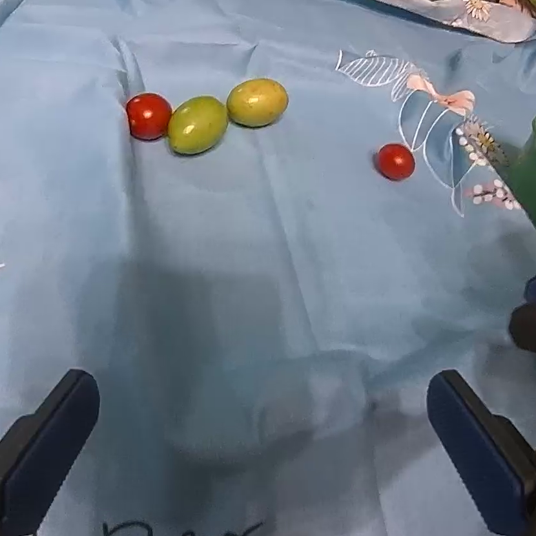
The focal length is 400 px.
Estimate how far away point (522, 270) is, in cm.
24.2
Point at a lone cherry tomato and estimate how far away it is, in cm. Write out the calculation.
Location: (396, 161)
Opposite edges: (383, 145), (405, 179)
Size in the image = sqrt((405 - 383)**2 + (179 - 145)**2) = 40 px
Real size ~ 3.0 cm
Distance = focal length * real size / size in the image = 400 * 3.0 / 40 = 30.0 cm
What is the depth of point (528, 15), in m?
0.55
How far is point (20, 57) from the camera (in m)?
0.22
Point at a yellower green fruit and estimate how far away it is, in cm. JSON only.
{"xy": [257, 102], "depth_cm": 25.4}
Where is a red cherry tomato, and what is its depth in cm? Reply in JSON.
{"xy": [149, 116], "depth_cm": 22.1}
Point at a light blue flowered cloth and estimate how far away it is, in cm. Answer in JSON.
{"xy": [280, 259], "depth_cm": 21.3}
